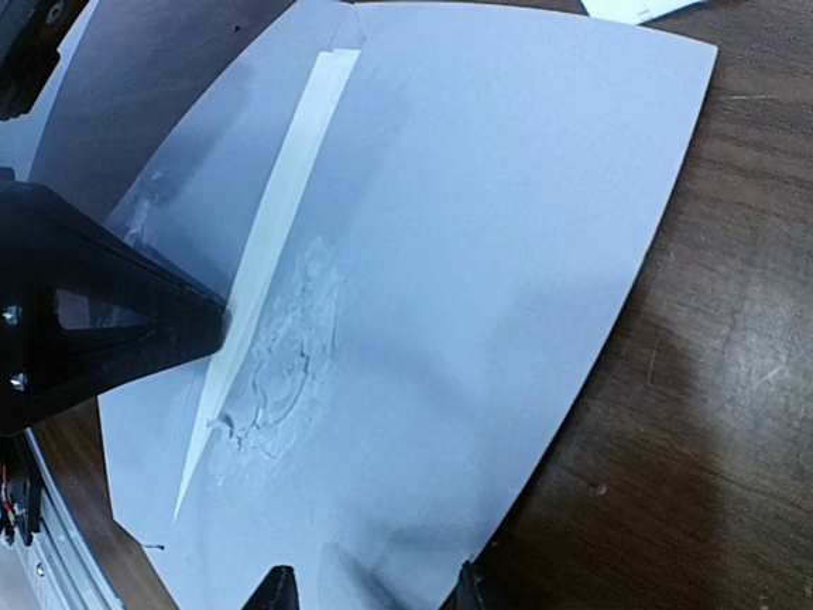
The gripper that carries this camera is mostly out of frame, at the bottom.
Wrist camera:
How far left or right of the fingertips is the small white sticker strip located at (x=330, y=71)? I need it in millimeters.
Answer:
Best guess: 13 millimeters left.
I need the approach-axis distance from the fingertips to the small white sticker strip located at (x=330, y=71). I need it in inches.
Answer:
Approx. 3.4 inches.
